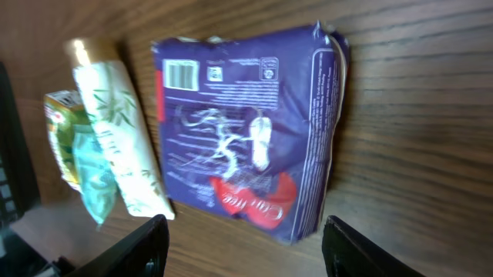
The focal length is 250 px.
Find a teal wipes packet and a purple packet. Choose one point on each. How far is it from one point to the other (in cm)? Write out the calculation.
Teal wipes packet: pixel (96, 177), depth: about 28.4 cm
Purple packet: pixel (250, 91), depth: about 14.0 cm
Gap in the image plane: about 18.7 cm
Depth gap = 28.4 - 14.0 = 14.4 cm
Total distance = sqrt(gap in the image plane^2 + depth gap^2) = sqrt(18.7^2 + 14.4^2) = 23.6 cm
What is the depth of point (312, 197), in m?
0.141
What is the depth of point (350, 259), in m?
0.071
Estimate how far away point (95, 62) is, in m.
0.249
